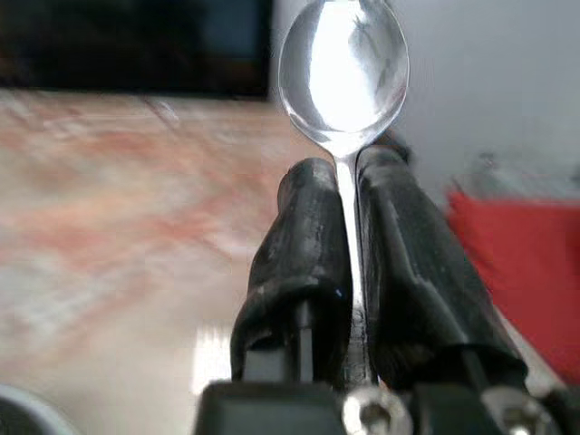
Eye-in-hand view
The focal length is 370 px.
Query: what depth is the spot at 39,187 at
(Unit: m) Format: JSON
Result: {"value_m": 0.408}
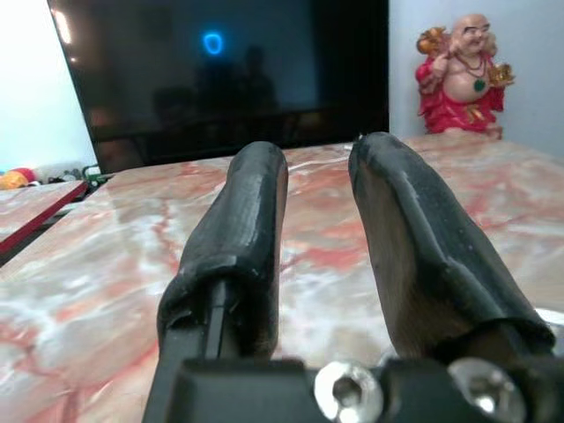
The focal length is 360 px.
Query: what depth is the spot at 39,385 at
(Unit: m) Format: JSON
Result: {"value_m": 0.266}
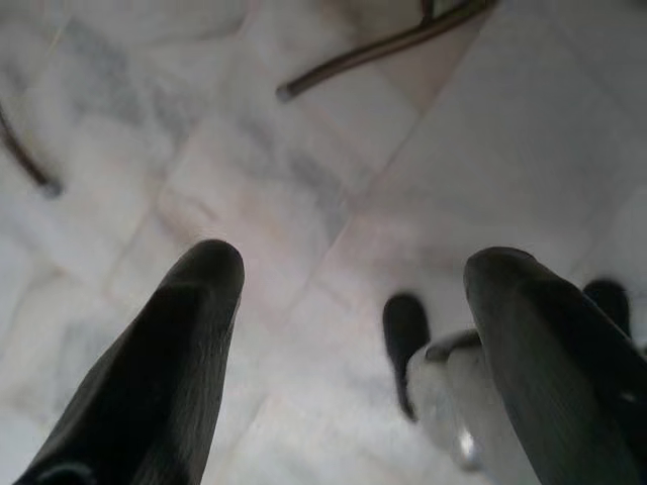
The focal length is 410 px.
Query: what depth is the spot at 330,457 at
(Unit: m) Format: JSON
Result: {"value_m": 0.633}
